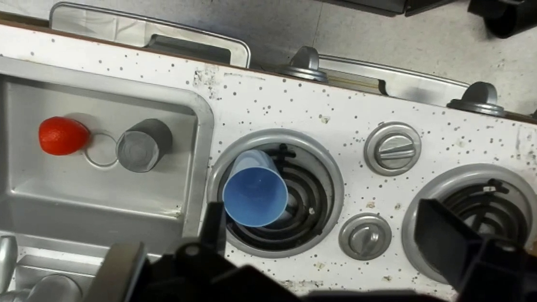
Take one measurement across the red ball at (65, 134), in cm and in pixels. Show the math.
Physical span ≈ 4.0 cm
Edge pixels: (65, 117), (65, 155)
Span in the image = 155 - 117 = 38 px
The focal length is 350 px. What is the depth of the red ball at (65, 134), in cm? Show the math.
Depth = focal length · physical span / span in the image = 350 · 4.0 / 38 = 36.8 cm
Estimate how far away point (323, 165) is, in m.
0.327
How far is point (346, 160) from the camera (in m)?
0.332
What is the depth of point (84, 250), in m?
0.361
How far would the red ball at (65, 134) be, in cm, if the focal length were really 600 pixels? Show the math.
Depth = focal length · physical span / span in the image = 600 · 4.0 / 38 = 63.2 cm
